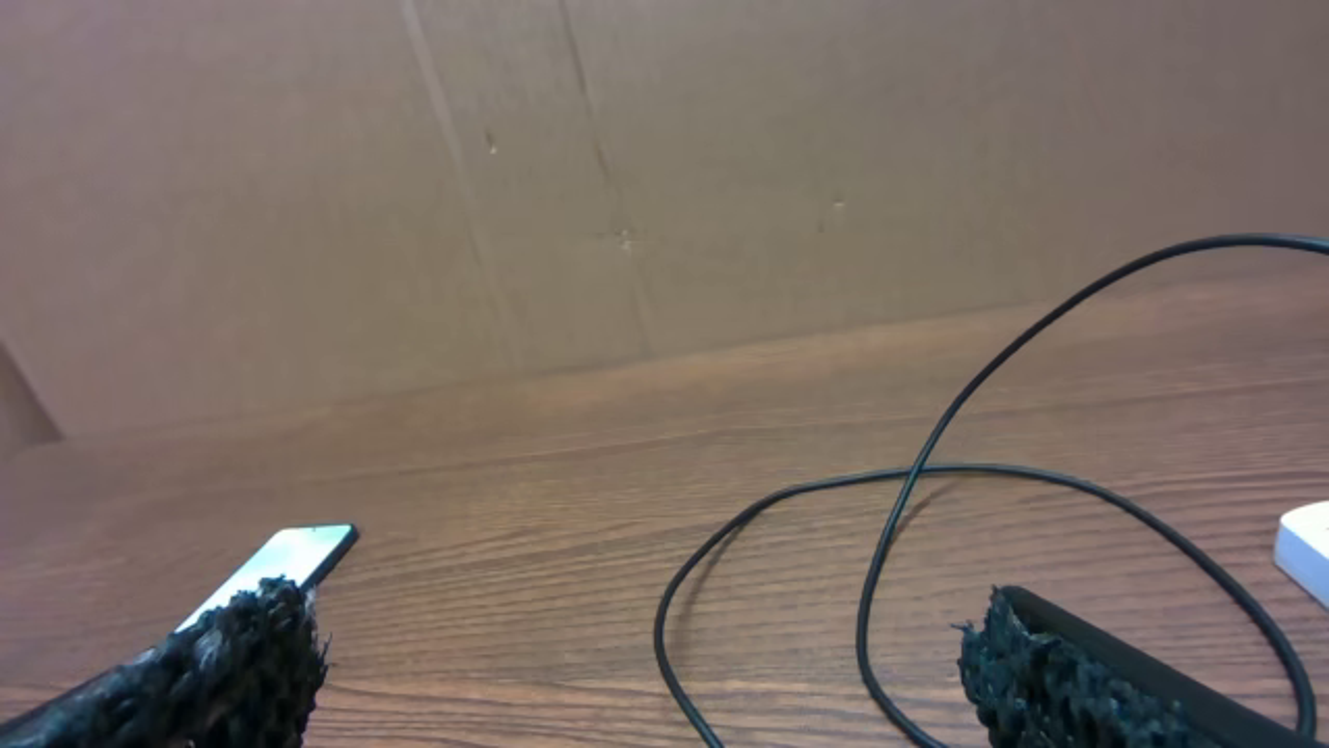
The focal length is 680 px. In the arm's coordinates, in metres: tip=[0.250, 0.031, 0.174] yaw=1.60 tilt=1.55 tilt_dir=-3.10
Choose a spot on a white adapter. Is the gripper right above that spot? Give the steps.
White adapter: at (1303, 526)
Going straight down, the gripper lands: below the image
Error right in the image ≈ 0.235 m
Error up in the image ≈ 0.153 m
Image right, in the arm's axes = (cos(yaw), sin(yaw)) = (cos(1.60), sin(1.60)) = (-0.029, 1.000)
Image up, in the arm's axes = (-sin(yaw), cos(yaw)) = (-1.000, -0.029)
Move = error right × image right + error up × image up = 0.235 × (-0.029, 1.000) + 0.153 × (-1.000, -0.029) = (-0.160, 0.231) m
Goal = tip + move = (0.250, 0.031) + (-0.160, 0.231) = (0.090, 0.262) m
Length of the move = √((-0.160)² + 0.231²) = 0.281 m
Lined up (within 0.02 m)? 0.281 ≥ 0.02, so no
